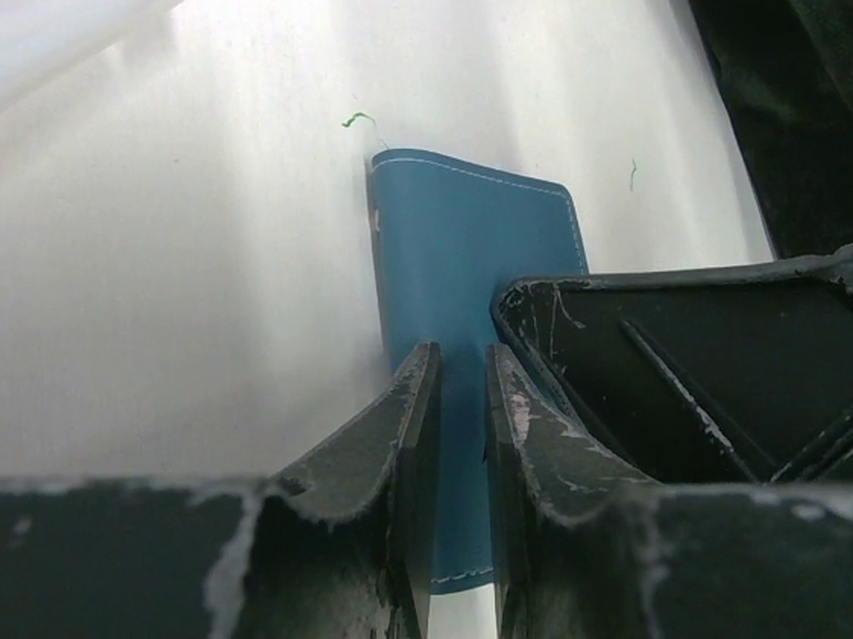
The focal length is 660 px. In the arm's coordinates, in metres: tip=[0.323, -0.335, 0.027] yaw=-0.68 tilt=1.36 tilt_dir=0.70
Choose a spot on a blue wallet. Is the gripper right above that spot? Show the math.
Blue wallet: at (472, 222)
Going straight down, the gripper lands at: (407, 375)
Gap right in the picture ~ 0.012 m
Gap up in the picture ~ 0.043 m
Picture right, in the arm's axes = (cos(yaw), sin(yaw)) = (cos(-0.68), sin(-0.68)) = (0.778, -0.629)
Picture up, in the arm's axes = (-sin(yaw), cos(yaw)) = (0.629, 0.778)
Move = gap right * picture right + gap up * picture up = 0.012 * (0.778, -0.629) + 0.043 * (0.629, 0.778) = (0.036, 0.026) m
Goal = tip + move = (0.323, -0.335) + (0.036, 0.026) = (0.359, -0.309) m
Length of the move = sqrt(0.036**2 + 0.026**2) = 0.044 m
Lined up (within 0.02 m)? 0.044 >= 0.02, so no
